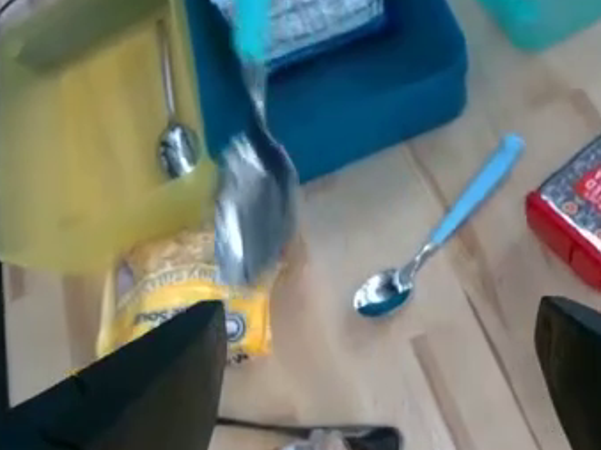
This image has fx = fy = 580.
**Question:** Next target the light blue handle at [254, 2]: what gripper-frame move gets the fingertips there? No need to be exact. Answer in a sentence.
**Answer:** Shift 4 centimetres left, 6 centimetres up and 12 centimetres forward.

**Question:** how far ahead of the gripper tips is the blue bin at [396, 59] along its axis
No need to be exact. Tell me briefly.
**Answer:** Something like 37 centimetres.

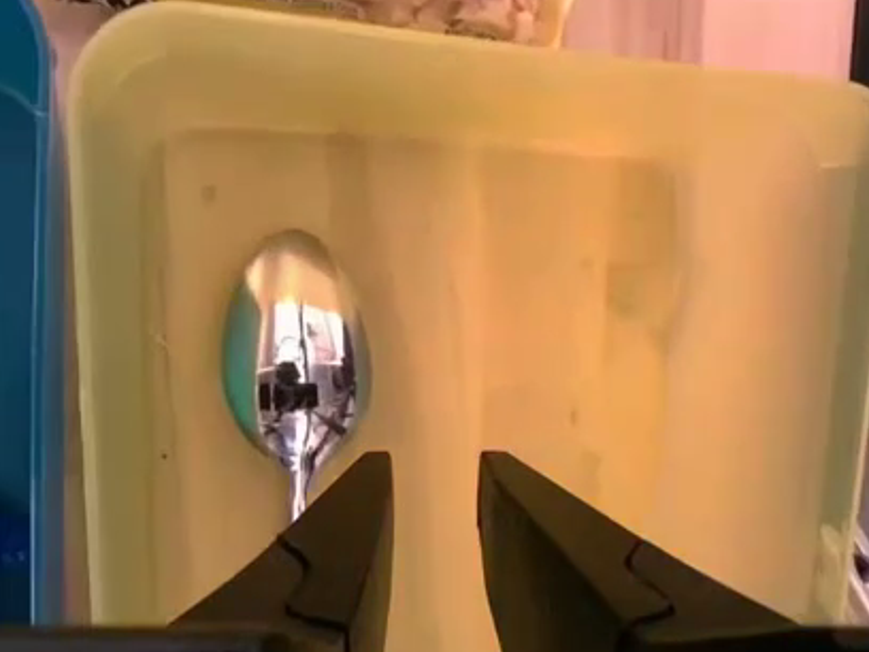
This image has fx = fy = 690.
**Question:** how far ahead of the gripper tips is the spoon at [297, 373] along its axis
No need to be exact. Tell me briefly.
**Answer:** Something like 7 centimetres.

